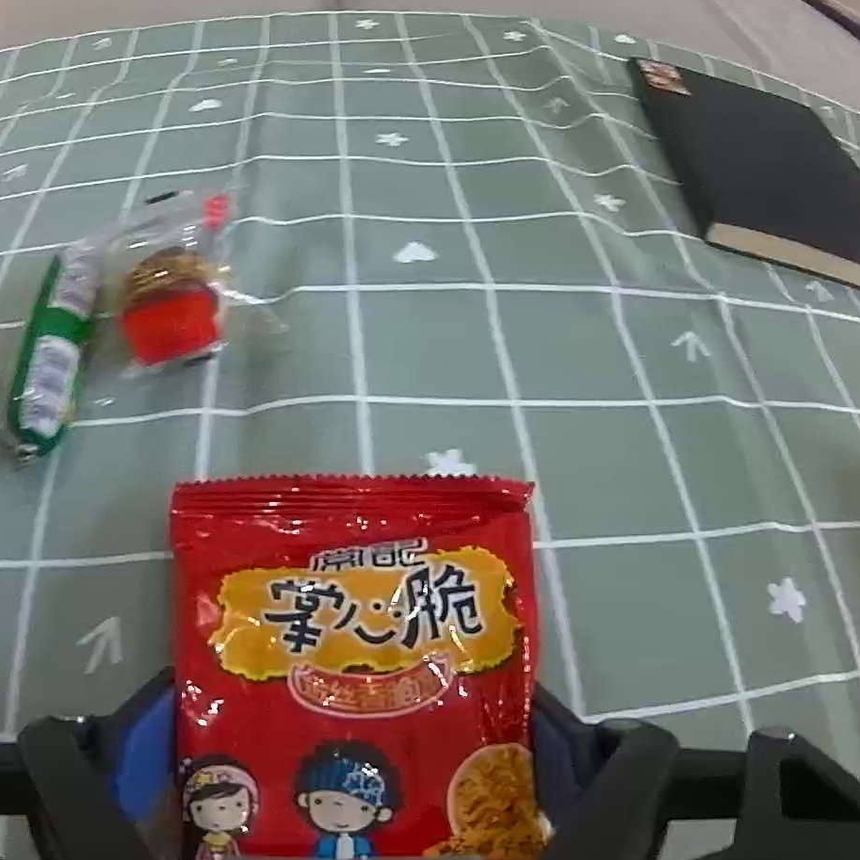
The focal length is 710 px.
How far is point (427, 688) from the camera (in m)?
0.127
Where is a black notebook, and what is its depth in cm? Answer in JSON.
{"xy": [770, 186], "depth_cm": 28.2}
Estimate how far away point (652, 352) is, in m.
0.228
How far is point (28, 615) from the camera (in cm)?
17.6
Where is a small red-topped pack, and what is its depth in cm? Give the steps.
Pixel: (357, 624)
Edges: (178, 686), (533, 675)
Size in pixels = sqrt((533 - 178)^2 + (686 - 675)^2) = 355 px
Actual size: about 6.7 cm
Depth = focal length * actual size / size in pixels = 710 * 6.7 / 355 = 13.4 cm
